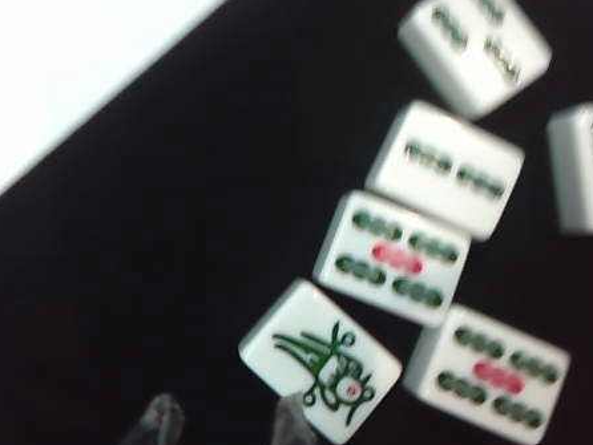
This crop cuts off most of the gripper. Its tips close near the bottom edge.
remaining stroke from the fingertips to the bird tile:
7.7 centimeters
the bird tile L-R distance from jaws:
right by 2.1 centimeters
